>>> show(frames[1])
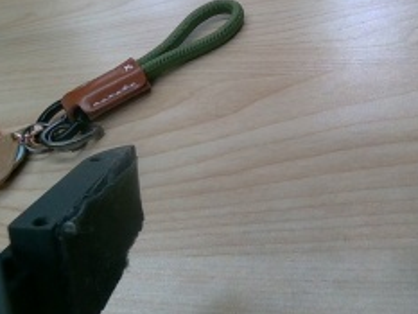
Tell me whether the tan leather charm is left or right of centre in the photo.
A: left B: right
A
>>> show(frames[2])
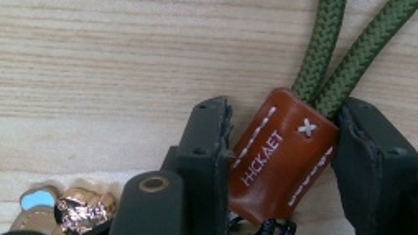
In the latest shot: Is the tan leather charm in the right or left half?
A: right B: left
A
